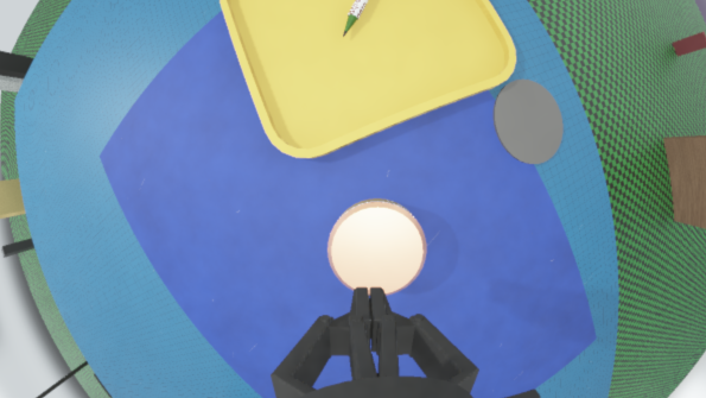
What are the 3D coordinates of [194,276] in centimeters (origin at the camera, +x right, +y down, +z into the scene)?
(-19.1, 9.3, 28.1)

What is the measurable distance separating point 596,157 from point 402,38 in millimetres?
261

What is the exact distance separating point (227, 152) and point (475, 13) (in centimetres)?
30.0

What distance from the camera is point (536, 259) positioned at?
0.815 ft

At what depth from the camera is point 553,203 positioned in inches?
9.47

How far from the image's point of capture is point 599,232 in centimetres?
23.8

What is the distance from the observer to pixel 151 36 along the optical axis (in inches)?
9.89

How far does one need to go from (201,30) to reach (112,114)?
7.16 inches

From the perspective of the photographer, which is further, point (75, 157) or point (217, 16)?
point (75, 157)

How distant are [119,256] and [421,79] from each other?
1.497ft

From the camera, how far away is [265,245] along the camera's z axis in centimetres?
26.8

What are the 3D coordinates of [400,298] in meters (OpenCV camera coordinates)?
(0.049, 0.102, 0.264)

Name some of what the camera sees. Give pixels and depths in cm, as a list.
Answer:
- marker [358,6]: 22.0 cm
- coaster [527,121]: 23.0 cm
- can [376,246]: 22.3 cm
- tray [364,64]: 23.7 cm

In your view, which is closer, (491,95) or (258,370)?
(491,95)

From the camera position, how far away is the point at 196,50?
0.819 ft

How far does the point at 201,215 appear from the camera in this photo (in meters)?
0.27

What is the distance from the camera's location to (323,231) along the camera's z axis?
26.1 centimetres

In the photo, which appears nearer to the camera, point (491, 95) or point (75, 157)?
point (491, 95)
